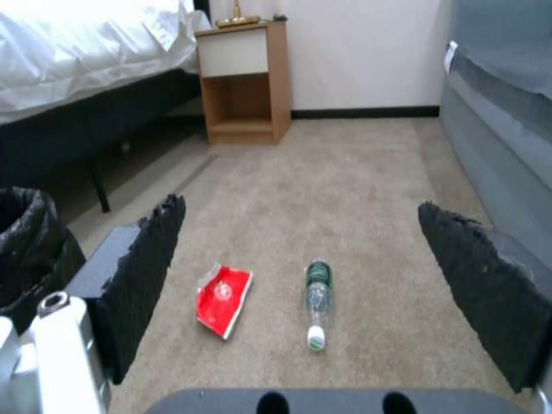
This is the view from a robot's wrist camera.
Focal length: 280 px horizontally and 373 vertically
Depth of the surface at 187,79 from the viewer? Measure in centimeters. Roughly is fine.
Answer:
Roughly 151 cm
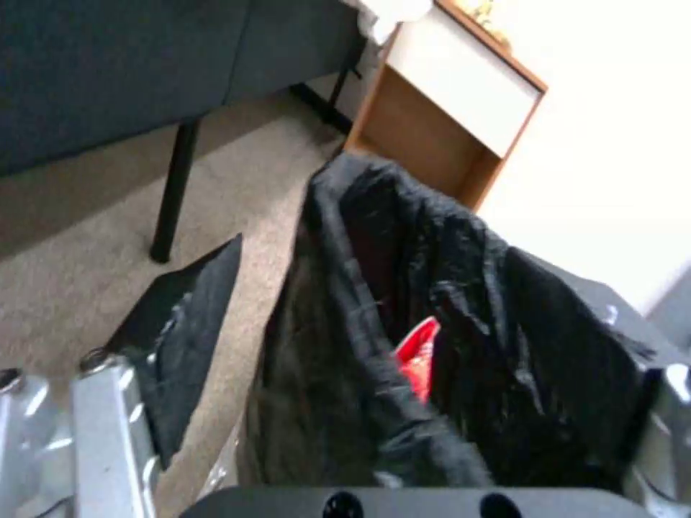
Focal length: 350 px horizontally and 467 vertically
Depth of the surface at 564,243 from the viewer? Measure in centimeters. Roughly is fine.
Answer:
Roughly 132 cm
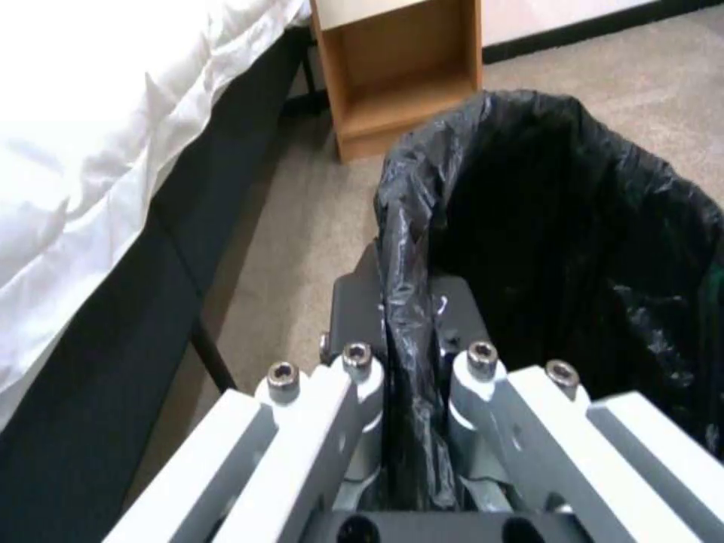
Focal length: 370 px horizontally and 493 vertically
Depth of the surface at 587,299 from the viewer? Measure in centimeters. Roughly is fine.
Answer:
Roughly 21 cm
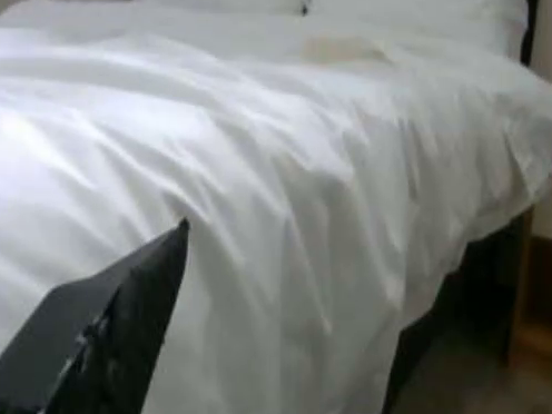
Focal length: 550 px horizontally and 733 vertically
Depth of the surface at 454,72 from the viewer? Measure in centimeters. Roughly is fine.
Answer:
Roughly 98 cm
